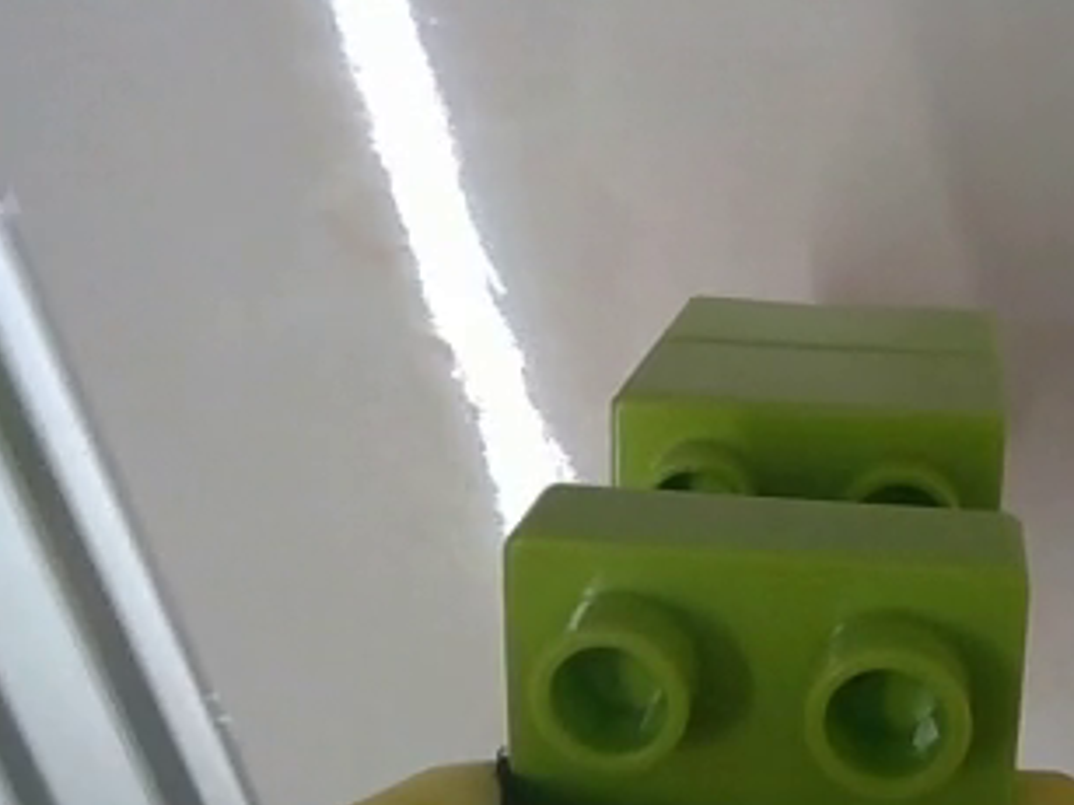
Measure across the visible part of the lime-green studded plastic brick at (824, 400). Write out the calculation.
Real size ≈ 3.1 cm
Edges: (625, 389), (1002, 411)
Size in pixels = sqrt((1002 - 625)^2 + (411 - 389)^2) = 378 px
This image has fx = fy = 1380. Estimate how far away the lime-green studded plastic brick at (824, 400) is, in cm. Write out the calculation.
Depth = focal length * real size / size in pixels = 1380 * 3.1 / 378 = 11.3 cm
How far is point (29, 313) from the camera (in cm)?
22.8
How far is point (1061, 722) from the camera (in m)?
0.225
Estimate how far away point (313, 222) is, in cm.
21.5
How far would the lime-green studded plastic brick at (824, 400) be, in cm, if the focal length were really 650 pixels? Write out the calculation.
Depth = focal length * real size / size in pixels = 650 * 3.1 / 378 = 5.3 cm
